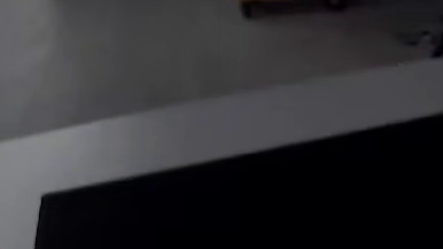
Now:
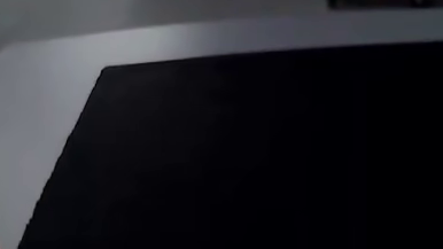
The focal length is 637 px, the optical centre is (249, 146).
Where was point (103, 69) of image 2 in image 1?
[43, 198]
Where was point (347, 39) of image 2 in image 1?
[273, 137]
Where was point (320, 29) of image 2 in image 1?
[246, 123]
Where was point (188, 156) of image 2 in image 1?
out of view
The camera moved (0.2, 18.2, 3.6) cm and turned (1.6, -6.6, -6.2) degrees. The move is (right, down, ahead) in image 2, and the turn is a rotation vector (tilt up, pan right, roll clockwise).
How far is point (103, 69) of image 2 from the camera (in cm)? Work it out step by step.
Same point in image 1: (43, 198)
Lens distortion: too large to triangulate
Estimated depth ≈ 89.1 cm
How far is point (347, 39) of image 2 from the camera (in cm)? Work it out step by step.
Same point in image 1: (273, 137)
Lens distortion: small
Corrected for the turn = (273, 137) rotated by (-1.6, 6.6, 6.2) degrees = (347, 161)
Shift in y = 161 − 39 = 122 px
Pixels from centre = 161 − 146 = 15 px
Depth = (focal length × move down − pixels from centre × move ahead) ÷ shift = (637 × 18.2 − 15 × 3.6) ÷ 122 = (11593.4 − 54) ÷ 122 = 11539.4 ÷ 122 = 94.6 cm
